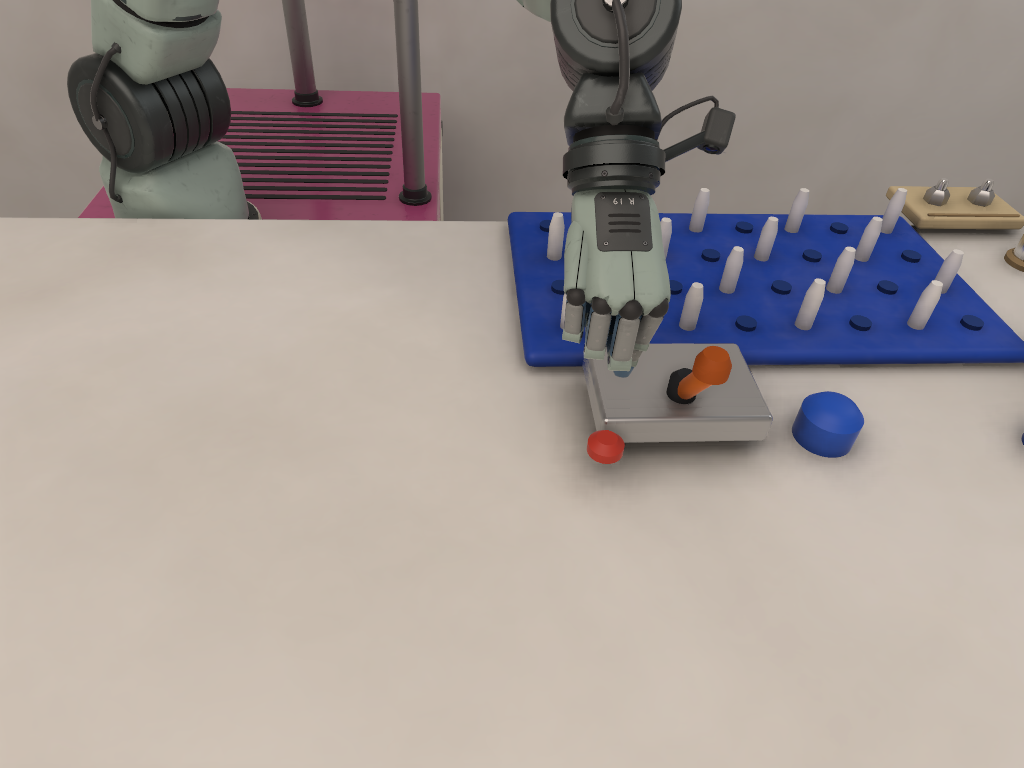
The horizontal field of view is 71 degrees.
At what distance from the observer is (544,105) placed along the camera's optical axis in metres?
1.636

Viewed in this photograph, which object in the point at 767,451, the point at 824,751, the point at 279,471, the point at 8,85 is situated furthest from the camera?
the point at 8,85

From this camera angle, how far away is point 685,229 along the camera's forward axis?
83.9 centimetres

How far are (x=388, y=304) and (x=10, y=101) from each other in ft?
4.528

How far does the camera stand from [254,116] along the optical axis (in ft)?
4.375

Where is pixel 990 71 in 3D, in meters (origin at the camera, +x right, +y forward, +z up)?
(1.111, 1.651, 0.725)

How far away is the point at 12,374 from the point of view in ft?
2.054

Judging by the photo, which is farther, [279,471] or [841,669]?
[279,471]

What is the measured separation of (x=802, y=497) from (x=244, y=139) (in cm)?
111.6

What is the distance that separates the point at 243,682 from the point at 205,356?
0.328 metres

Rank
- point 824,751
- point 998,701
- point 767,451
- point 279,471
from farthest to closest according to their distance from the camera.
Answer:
point 767,451 > point 279,471 > point 998,701 > point 824,751

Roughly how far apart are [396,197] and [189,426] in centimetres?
62.9

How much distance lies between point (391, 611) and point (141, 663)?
0.153 metres

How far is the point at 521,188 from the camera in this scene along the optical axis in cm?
176.8

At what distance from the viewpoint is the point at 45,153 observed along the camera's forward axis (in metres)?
1.634

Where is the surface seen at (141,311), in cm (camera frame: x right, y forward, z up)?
(-36.6, 70.3, 7.2)

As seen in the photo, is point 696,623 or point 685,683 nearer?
point 685,683

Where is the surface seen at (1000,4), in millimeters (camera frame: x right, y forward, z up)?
(1068, 1555, 830)

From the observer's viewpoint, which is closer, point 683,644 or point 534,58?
point 683,644

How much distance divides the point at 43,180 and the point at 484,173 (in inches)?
40.90

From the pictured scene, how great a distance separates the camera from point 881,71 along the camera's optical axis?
1635 millimetres

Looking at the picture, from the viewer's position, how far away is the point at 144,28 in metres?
0.712

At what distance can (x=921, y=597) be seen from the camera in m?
0.497
